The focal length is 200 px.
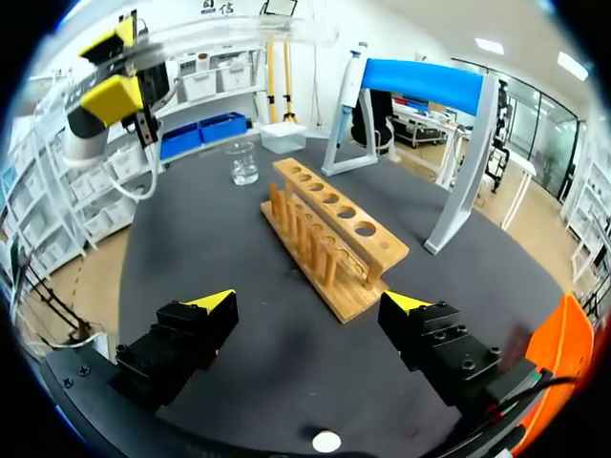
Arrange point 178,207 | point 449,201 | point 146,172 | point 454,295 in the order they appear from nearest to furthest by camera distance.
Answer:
1. point 454,295
2. point 449,201
3. point 178,207
4. point 146,172

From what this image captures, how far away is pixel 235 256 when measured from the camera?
276 millimetres

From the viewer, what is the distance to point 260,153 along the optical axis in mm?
582

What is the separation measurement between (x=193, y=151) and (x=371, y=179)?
163.7 cm

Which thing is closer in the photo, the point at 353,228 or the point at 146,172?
the point at 353,228

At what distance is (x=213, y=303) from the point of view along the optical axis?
0.256 ft

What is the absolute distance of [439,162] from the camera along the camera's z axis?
7.986 ft

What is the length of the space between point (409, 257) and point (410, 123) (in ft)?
10.71

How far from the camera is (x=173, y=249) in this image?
11.26 inches

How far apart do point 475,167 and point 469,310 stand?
18.5 cm

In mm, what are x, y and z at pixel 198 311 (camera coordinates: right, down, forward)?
(-43, 34, 63)

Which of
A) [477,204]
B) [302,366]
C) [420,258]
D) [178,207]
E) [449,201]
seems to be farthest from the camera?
[477,204]

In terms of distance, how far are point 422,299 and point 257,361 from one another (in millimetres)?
204

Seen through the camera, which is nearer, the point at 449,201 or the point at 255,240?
the point at 449,201

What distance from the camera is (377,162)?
1.652ft

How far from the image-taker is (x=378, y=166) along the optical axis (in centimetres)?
48.6

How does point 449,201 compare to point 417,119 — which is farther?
point 417,119

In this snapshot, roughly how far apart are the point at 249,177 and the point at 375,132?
4.788 ft

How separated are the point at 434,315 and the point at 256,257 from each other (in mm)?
245

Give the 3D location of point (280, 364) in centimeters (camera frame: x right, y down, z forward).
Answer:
(-2.9, 14.2, 16.3)

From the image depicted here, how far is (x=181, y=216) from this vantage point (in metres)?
0.36

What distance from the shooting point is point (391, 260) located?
158mm

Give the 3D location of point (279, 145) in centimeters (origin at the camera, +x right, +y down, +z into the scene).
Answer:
(-8.7, -22.3, 54.8)
